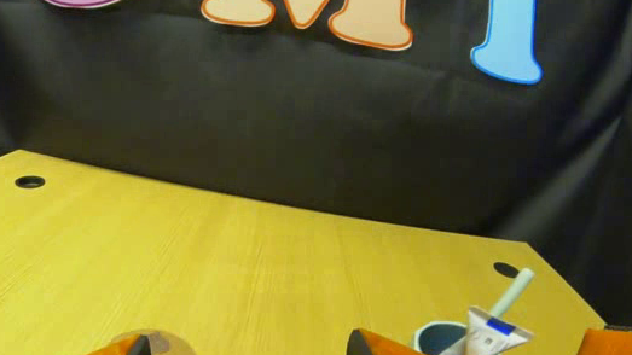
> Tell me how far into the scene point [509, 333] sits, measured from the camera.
193 mm.
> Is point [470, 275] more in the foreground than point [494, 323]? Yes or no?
No.
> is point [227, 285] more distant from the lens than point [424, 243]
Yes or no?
No.
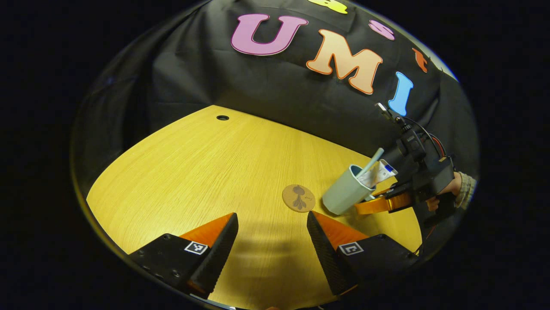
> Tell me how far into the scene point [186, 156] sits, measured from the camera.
307 mm.
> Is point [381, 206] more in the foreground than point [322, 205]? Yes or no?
Yes.
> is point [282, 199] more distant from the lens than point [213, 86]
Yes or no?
No.
